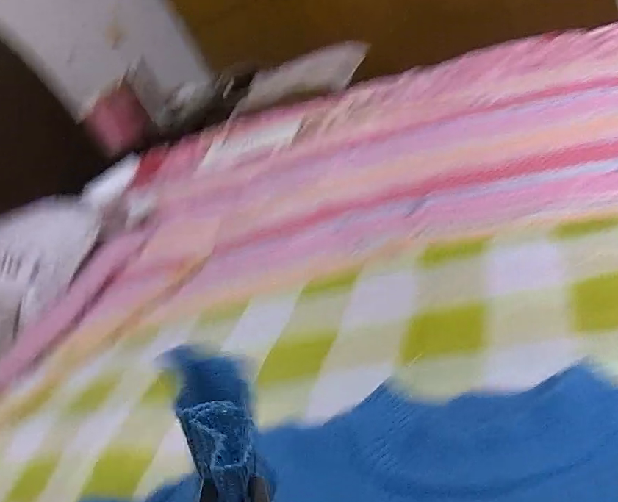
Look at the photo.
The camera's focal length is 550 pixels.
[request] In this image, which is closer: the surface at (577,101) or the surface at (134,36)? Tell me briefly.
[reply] Going with the surface at (577,101).
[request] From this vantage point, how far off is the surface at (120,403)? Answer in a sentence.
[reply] Its depth is about 17.4 inches.
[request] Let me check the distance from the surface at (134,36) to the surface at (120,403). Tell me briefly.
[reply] 71.6 inches
